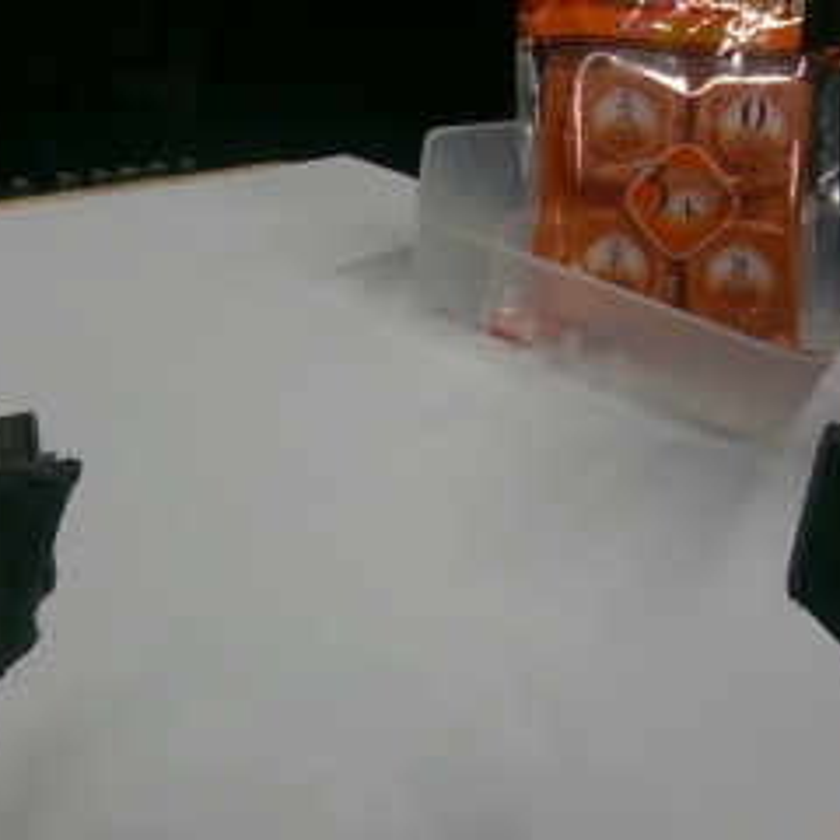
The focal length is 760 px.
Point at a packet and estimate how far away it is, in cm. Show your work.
Position in the image: (677, 92)
Edge pixels: (526, 175), (834, 175)
Apparent size = 834 − 526 = 308 px
True size ≈ 15.3 cm
Distance from the camera = focal length × true size / apparent size = 760 × 15.3 / 308 = 37.8 cm
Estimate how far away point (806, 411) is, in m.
0.409
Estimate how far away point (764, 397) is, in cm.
34.4
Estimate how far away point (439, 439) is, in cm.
33.0
